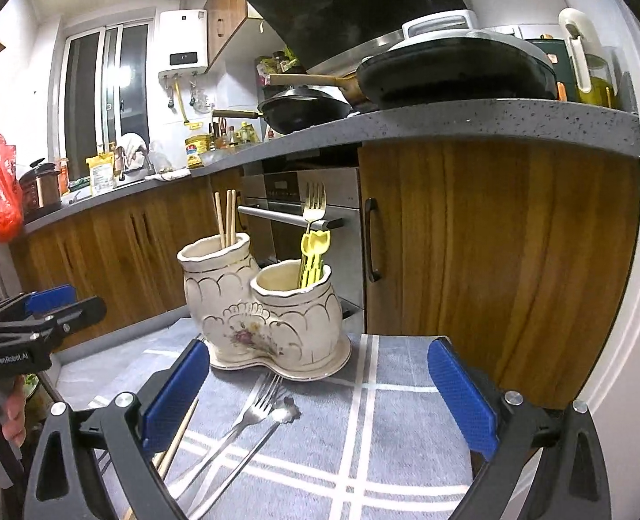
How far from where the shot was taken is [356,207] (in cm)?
48.6

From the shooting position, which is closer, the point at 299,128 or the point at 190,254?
the point at 190,254

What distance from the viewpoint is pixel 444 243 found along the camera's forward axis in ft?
1.17

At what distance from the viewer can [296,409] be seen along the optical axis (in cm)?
24.2

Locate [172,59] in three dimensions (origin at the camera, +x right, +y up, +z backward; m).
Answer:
(-0.954, 1.323, -1.211)

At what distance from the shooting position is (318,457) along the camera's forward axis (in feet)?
0.62

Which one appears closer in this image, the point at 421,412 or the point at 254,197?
the point at 421,412

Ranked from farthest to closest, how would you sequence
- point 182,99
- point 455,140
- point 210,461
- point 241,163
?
point 182,99
point 241,163
point 455,140
point 210,461

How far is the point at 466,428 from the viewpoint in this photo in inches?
2.65

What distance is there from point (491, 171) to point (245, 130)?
1580 millimetres

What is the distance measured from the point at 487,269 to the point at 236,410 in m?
0.35

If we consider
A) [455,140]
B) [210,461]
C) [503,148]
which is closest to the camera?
[210,461]

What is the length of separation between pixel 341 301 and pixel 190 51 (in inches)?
73.60

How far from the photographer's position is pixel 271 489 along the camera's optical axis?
15.8 centimetres

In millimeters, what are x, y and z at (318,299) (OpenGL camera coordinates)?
(-1, -36, -247)

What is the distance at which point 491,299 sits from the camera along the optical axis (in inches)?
12.27

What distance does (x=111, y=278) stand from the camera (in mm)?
1055

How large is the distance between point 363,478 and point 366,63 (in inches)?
17.98

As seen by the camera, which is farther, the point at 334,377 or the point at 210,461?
the point at 334,377

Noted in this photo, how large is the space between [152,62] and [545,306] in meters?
2.33

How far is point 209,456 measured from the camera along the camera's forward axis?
0.19 meters

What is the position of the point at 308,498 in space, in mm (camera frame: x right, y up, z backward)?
(-8, -185, -150)

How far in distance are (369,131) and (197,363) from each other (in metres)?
0.38
